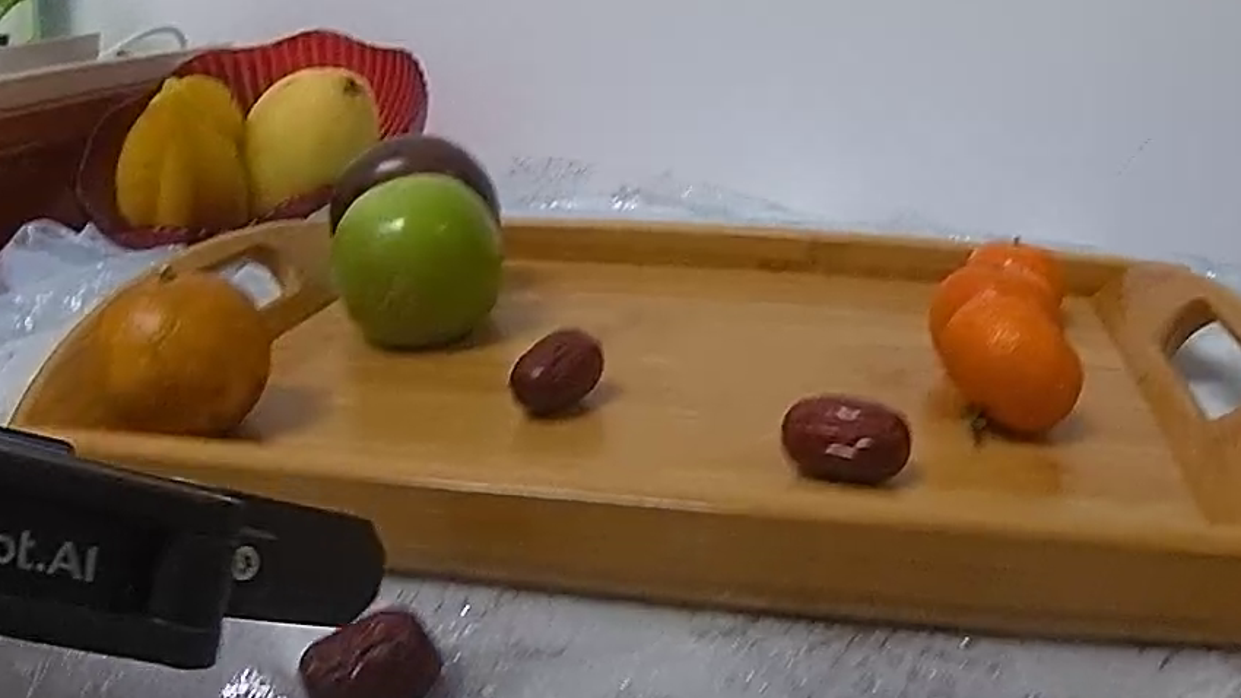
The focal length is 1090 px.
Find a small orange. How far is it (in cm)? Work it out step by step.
Position in the image: (1009, 355)
Edge pixels: (961, 309), (1067, 415)
Apparent span = sqrt((1067 - 961)^2 + (415 - 309)^2) = 150 px
Actual span ≈ 4.2 cm
Depth = focal length * actual span / apparent span = 1090 * 4.2 / 150 = 30.5 cm
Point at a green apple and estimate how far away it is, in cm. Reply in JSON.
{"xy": [416, 250], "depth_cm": 33.7}
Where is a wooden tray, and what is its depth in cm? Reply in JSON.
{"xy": [806, 316], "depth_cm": 39.5}
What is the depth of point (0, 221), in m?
0.548
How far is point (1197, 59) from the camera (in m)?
0.673
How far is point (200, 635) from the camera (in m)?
0.132
